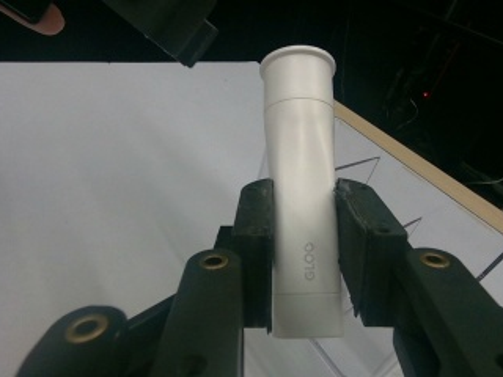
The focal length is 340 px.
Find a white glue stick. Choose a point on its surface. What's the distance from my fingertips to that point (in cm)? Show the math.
Where the fingertips would meet: pixel (301, 208), depth ~ 11.2 cm
White glue stick: pixel (299, 66), depth ~ 11.2 cm
Ahead = object depth - fingertip depth = 11.2 - 11.2 = 0.0 cm
Right of the fingertips ~ -0.1 cm
Down from the fingertips ~ -4.6 cm
Distance = sqrt(ahead**2 + right**2 + down**2) = sqrt(0.0**2 + (-0.1)**2 + (-4.6)**2) = 4.6 cm
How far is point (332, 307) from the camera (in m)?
0.09
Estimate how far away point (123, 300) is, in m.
0.20
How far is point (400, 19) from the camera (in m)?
1.27
